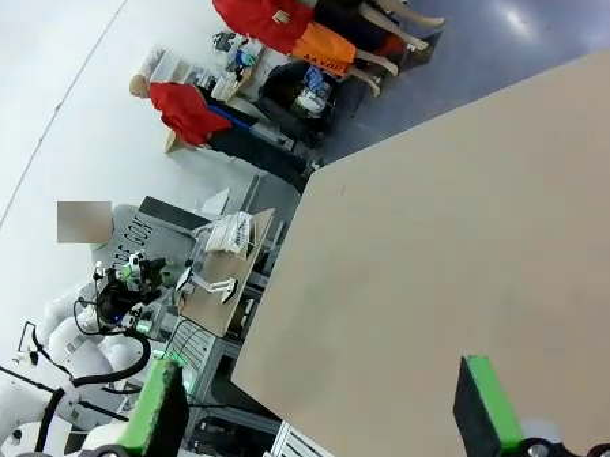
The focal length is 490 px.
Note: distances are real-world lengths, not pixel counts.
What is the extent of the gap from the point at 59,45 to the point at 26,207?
1.394m

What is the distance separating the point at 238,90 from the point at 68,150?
1513mm

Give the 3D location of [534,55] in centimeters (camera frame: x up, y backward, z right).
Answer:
(82.6, -207.3, 109.3)

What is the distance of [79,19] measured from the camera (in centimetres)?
368.3

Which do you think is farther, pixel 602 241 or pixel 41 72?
pixel 41 72

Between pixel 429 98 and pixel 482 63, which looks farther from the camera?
pixel 429 98

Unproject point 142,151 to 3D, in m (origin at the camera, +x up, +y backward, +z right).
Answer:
(0.653, -4.001, -1.383)

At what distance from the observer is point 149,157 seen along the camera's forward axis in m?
4.035

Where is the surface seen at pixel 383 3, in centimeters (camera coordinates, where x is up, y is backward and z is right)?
(156.8, -315.8, 54.4)

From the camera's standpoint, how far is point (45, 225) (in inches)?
143.54

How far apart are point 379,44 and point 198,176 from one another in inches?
77.94

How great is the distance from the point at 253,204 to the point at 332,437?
409.3 cm

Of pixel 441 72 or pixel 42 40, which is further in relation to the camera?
pixel 42 40

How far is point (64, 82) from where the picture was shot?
3674mm

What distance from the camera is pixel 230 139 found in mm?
3846

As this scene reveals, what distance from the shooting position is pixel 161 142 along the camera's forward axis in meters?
4.080

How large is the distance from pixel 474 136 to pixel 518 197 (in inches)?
6.90

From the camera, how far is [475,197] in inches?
25.76

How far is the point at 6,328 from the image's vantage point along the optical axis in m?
3.485

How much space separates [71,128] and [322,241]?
134.31 inches

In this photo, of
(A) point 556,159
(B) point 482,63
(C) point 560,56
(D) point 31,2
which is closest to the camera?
(A) point 556,159

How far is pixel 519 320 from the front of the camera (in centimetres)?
49.4

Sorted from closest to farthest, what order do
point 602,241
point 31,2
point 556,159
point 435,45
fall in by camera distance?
point 602,241
point 556,159
point 435,45
point 31,2
